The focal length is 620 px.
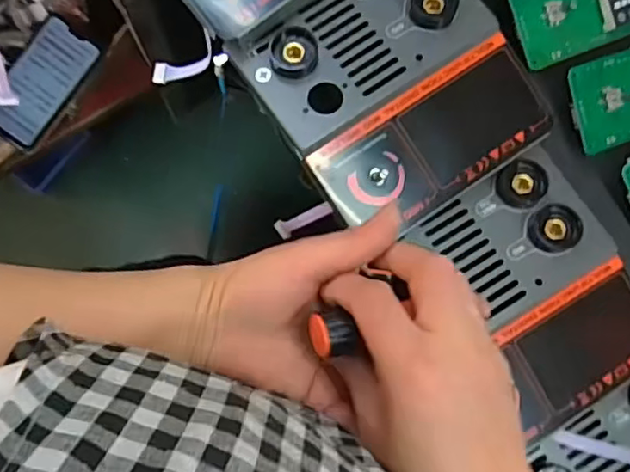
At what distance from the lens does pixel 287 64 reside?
0.39 m

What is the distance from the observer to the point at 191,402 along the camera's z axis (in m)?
0.19

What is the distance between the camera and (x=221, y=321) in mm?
291

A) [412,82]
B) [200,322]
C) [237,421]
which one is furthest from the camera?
[412,82]

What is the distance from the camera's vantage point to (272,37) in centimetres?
38.2

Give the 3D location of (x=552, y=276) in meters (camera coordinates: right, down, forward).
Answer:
(0.153, 0.026, 0.403)

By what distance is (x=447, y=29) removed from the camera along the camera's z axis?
397 millimetres

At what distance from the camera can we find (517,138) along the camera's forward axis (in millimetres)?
402

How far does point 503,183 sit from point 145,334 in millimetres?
254

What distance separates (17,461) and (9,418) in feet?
0.05

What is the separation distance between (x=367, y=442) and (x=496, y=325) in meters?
0.16

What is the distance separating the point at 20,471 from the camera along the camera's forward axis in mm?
143

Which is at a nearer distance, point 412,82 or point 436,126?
point 412,82

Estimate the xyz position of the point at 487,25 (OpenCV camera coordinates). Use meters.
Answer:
(0.111, -0.137, 0.398)

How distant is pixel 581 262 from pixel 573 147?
0.09m

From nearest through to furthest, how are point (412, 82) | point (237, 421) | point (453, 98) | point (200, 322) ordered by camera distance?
1. point (237, 421)
2. point (200, 322)
3. point (412, 82)
4. point (453, 98)

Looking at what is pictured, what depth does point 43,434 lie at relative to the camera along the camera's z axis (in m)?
0.16

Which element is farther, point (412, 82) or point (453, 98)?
point (453, 98)

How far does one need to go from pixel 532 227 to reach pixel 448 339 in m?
0.18

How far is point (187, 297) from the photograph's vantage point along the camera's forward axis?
0.943 feet

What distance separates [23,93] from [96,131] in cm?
36.1

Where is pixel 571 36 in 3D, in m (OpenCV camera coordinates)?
(0.177, -0.138, 0.425)
